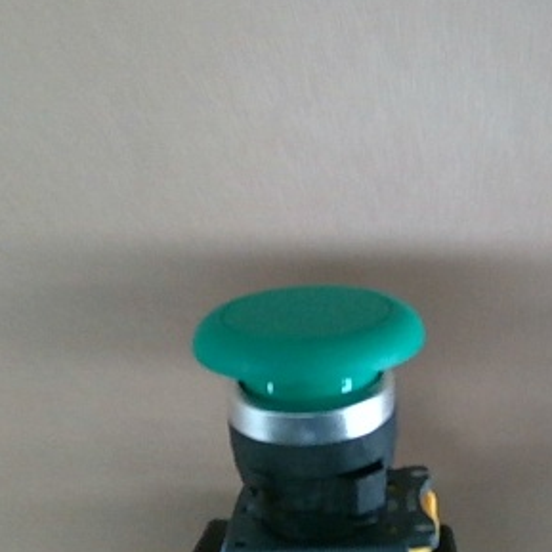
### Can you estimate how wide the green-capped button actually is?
3.8 centimeters

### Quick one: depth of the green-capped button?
12.0 centimeters

